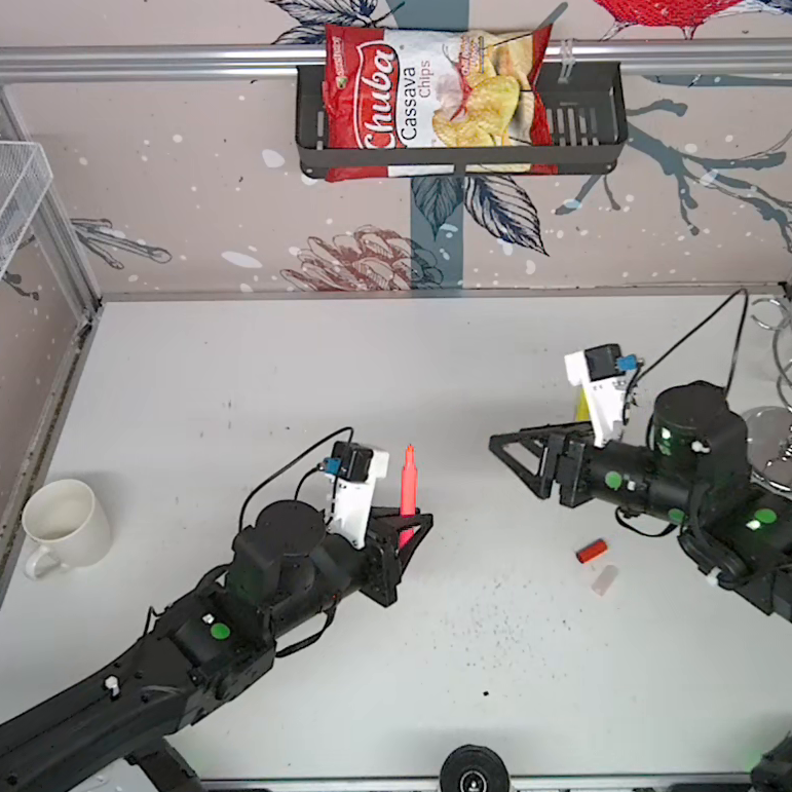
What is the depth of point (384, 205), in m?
1.14
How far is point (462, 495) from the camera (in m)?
1.00
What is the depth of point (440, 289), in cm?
127.9
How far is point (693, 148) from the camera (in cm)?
108.5
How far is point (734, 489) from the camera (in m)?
0.61
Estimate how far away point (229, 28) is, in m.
0.94
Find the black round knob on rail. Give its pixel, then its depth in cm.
(474, 781), 67.2 cm
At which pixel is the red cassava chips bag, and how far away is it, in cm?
(386, 86), 89.1 cm
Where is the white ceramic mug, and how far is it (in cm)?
(69, 525), 87.4 cm
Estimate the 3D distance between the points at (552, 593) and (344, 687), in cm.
27.0
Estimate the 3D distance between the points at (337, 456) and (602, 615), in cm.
42.6
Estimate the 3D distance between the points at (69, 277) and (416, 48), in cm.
69.0
